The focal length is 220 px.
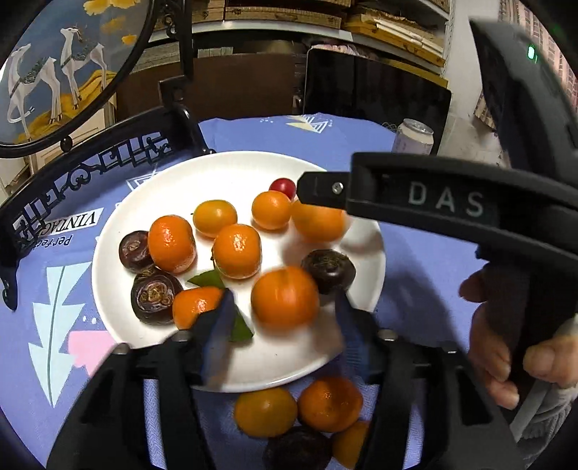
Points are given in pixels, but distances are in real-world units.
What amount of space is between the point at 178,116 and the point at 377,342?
0.34 meters

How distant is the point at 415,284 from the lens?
187mm

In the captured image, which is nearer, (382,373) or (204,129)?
(382,373)

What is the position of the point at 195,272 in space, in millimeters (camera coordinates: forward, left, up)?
(174, 77, -30)

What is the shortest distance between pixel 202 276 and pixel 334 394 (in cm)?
10.7

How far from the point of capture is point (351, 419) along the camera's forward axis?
0.301ft

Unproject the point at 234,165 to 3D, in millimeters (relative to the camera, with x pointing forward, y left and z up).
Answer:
(258, 64, 87)

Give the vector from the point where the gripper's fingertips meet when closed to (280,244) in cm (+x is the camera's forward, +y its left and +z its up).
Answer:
(7.1, 0.5, 2.7)

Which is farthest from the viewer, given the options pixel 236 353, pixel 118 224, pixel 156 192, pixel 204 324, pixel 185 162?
pixel 185 162

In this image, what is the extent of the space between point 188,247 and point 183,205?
0.09 meters

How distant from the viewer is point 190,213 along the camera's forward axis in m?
0.22

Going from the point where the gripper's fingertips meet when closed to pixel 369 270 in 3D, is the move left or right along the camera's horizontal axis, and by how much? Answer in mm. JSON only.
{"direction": "right", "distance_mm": 64}

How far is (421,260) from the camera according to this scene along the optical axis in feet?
0.68

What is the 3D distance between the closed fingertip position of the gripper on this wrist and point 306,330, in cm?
3.8

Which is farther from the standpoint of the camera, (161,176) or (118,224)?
(161,176)

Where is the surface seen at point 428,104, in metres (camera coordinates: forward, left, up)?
(0.934, -0.835, 0.771)

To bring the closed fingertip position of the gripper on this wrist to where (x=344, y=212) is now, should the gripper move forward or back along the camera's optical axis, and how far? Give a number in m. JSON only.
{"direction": "forward", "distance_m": 0.021}

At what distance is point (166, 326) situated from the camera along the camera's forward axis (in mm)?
134

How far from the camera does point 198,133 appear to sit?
274 mm

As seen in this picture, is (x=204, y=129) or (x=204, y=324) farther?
(x=204, y=129)

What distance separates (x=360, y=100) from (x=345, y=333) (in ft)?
3.58

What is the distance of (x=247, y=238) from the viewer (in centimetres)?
15.6

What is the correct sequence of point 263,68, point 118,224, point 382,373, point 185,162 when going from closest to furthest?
point 382,373, point 118,224, point 185,162, point 263,68

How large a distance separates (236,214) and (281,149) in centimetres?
19.9

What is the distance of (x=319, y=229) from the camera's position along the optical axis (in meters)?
0.15

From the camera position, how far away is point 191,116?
0.860 feet

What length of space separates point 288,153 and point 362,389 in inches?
12.74
